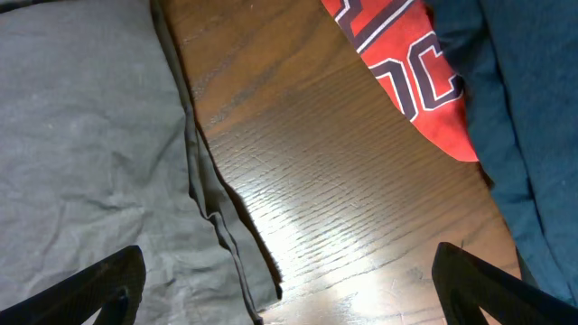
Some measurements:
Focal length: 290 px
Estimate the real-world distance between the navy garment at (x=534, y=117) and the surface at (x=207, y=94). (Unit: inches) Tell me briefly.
About 8.1 inches.
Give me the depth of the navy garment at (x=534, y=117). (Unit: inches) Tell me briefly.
Close to 6.8 inches.
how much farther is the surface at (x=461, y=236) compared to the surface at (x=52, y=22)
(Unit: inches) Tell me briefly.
About 2.3 inches.
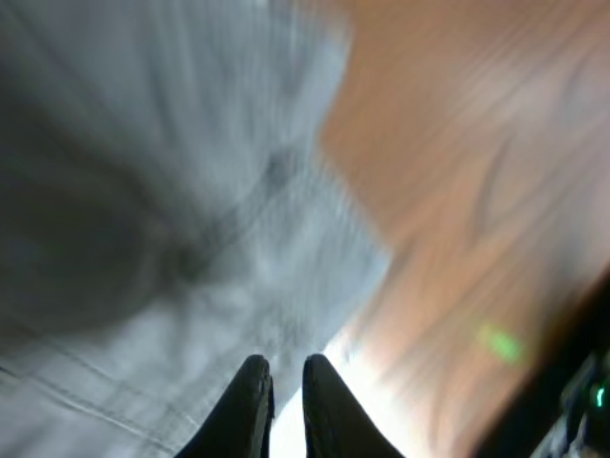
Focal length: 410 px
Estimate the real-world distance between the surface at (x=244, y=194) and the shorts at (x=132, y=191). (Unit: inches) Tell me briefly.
About 1.6 inches.
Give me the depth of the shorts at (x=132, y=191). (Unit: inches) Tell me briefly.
Close to 5.2 inches.
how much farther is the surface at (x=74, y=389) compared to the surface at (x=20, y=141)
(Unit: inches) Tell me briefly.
About 0.9 inches.
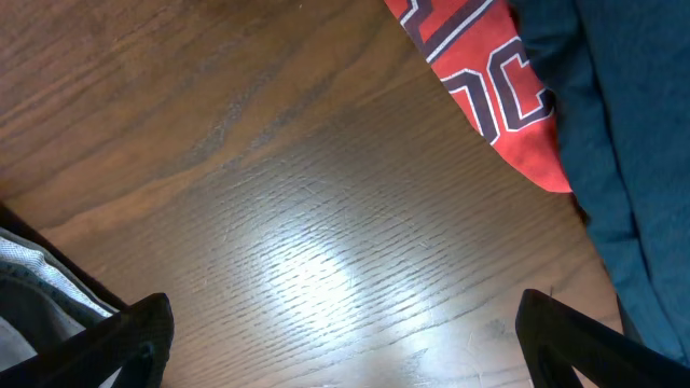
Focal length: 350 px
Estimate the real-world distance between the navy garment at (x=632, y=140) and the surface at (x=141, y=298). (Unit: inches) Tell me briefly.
About 12.1 inches.
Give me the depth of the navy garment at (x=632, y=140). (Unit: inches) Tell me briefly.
Close to 6.8 inches.
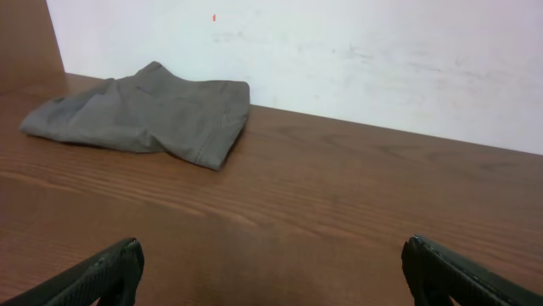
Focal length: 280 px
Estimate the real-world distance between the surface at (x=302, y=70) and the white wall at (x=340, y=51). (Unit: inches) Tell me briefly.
About 3.1 inches.
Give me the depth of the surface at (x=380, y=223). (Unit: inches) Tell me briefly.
Close to 13.7 inches.
